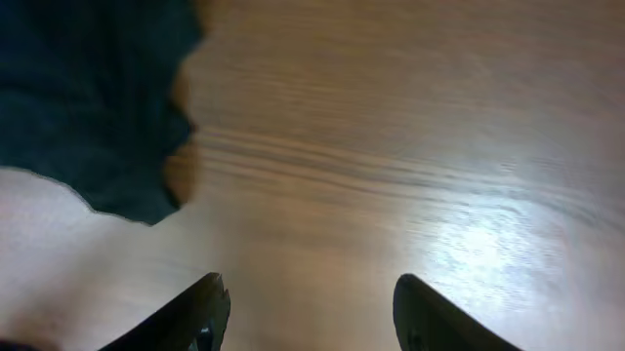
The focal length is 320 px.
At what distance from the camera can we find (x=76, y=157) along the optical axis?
0.834 ft

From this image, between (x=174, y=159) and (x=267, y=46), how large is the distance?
115 millimetres

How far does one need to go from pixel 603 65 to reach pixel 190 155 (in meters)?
0.263

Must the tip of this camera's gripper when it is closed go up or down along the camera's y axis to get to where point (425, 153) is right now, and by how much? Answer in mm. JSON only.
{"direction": "up", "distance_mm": 49}

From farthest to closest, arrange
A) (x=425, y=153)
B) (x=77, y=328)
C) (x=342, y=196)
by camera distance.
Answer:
(x=77, y=328) → (x=342, y=196) → (x=425, y=153)

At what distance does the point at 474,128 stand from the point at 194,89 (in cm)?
18.5

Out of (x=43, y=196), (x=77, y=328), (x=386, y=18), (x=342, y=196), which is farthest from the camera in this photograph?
(x=77, y=328)

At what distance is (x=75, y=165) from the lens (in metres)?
0.258

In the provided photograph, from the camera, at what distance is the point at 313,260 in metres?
0.264

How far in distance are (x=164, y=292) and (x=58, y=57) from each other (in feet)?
0.747

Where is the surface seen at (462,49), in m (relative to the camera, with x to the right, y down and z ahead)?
(0.086, -0.071, 0.178)

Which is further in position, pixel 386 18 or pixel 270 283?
pixel 270 283

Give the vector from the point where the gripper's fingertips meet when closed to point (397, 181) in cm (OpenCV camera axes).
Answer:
(6.1, -3.0, 12.5)

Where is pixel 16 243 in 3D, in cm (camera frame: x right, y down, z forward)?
(-30.8, 7.2, 33.0)

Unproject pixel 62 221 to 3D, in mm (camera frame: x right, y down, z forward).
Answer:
(-239, 46, 302)

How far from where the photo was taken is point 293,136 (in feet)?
0.722

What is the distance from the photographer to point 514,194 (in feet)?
0.684

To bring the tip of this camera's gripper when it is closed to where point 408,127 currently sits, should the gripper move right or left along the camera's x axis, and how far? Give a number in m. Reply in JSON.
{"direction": "right", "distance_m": 0.064}

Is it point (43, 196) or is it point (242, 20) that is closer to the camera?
point (242, 20)

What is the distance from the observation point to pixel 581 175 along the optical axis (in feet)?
0.641

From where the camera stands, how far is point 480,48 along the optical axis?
17.6cm

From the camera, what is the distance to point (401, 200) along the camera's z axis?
0.739 ft

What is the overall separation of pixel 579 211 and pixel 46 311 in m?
0.540

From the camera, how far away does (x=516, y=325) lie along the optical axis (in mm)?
255

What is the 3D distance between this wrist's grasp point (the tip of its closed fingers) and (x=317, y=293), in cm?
19.8

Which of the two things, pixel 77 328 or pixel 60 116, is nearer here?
pixel 60 116

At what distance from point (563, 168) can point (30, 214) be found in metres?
0.446
